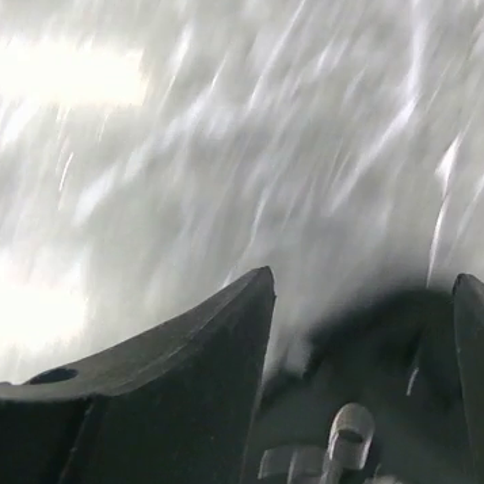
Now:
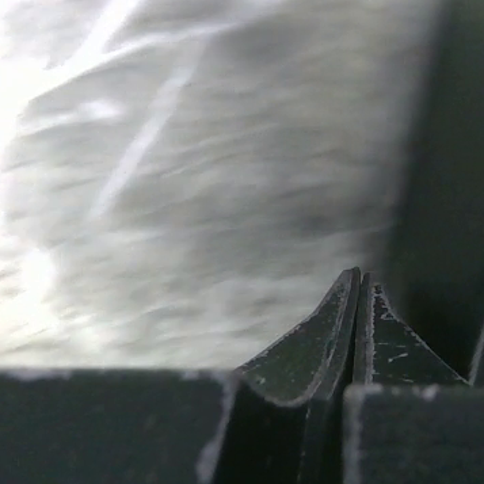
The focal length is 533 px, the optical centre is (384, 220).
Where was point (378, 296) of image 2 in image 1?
on the gripper
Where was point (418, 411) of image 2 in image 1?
on the gripper
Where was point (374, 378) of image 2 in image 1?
on the gripper
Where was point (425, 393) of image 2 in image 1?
on the gripper
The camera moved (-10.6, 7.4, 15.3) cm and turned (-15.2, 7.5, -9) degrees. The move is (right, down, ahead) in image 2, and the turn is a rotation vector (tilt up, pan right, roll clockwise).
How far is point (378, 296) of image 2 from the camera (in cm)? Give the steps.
Match in image 1: it moves with the camera, so can't triangulate
Depth ≈ 12.0 cm
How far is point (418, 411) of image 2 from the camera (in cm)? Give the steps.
Match in image 1: it moves with the camera, so can't triangulate
Depth ≈ 3.2 cm
